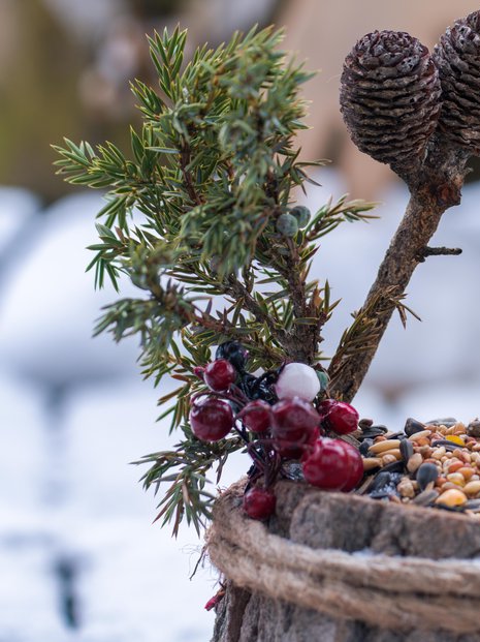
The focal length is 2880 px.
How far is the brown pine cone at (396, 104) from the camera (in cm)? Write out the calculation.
Edge pixels: (404, 31), (404, 179)
Physical size ≈ 5.1 cm
Size in pixels = 179 − 31 = 148 px
Distance = focal length × physical size / size in pixels = 2880 × 5.1 / 148 = 99.2 cm
